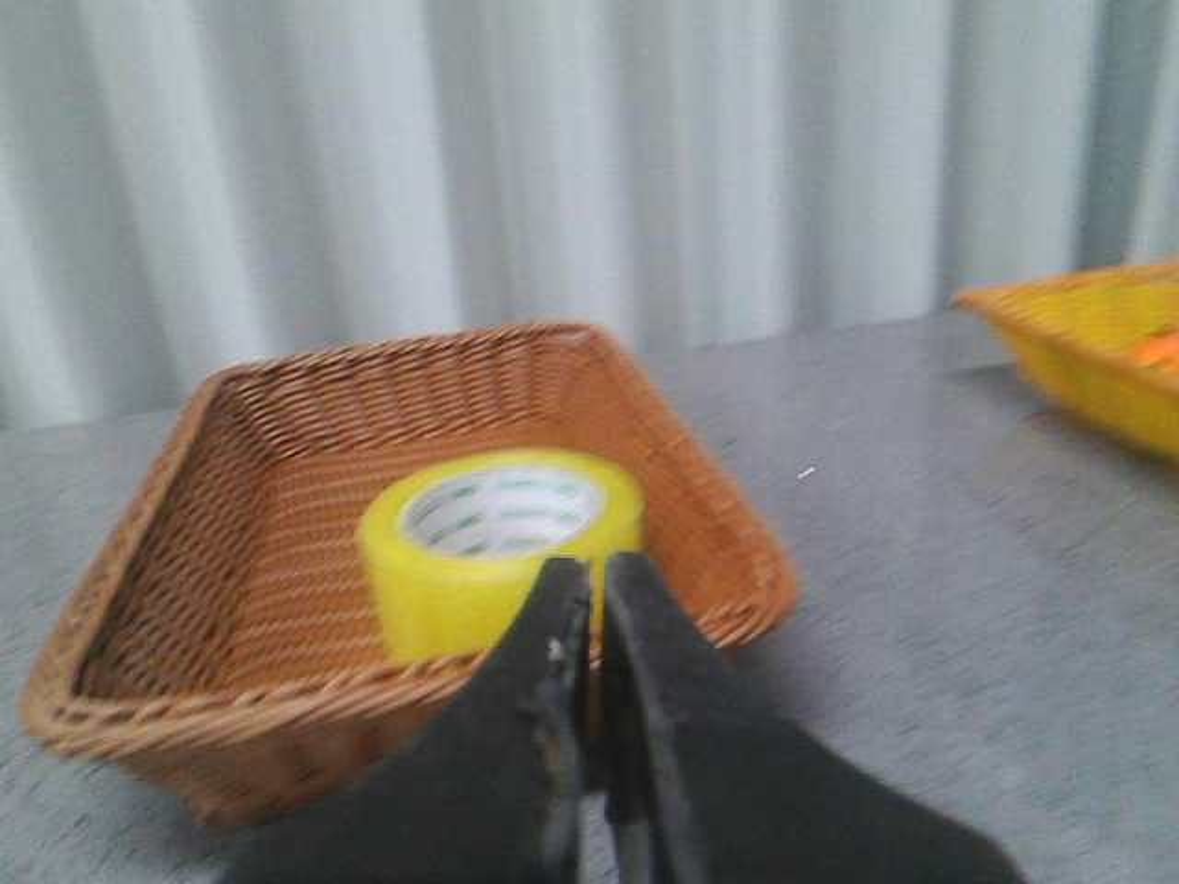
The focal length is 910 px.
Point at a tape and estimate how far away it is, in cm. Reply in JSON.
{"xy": [455, 538], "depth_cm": 37.0}
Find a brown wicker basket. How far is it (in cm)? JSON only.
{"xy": [214, 662], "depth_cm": 35.7}
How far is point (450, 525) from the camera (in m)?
0.373
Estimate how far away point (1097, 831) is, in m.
0.278
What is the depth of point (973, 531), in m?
0.441
